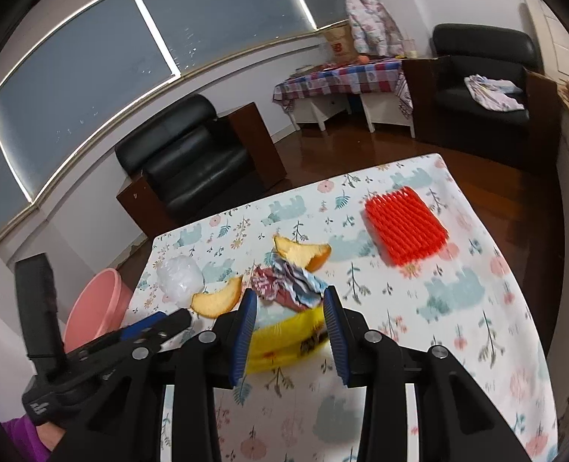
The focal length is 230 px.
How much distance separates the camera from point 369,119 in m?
1.480

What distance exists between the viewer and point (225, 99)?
1.698 meters

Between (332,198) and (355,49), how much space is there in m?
1.746

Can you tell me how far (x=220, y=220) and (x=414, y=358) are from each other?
343mm

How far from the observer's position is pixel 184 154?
141.3cm

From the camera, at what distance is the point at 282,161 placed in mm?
1722

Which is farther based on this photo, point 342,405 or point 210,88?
point 210,88

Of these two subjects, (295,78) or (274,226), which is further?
(295,78)

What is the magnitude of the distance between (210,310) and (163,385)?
16.8cm

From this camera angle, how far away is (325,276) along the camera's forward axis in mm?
222

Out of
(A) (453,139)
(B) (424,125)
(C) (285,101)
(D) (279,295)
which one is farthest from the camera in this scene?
(C) (285,101)

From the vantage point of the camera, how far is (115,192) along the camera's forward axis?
4.810 feet

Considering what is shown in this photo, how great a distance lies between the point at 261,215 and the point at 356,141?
1.468 m

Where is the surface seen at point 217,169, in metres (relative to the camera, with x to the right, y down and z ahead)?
(-0.365, -0.334, 1.188)

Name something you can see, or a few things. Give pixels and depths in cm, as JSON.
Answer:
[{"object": "yellow wrapper", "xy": [285, 341], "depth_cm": 16.6}]

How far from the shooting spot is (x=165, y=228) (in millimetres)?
1121

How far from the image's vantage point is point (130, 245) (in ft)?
5.537

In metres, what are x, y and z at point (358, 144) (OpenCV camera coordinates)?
(0.518, -0.609, 1.483)
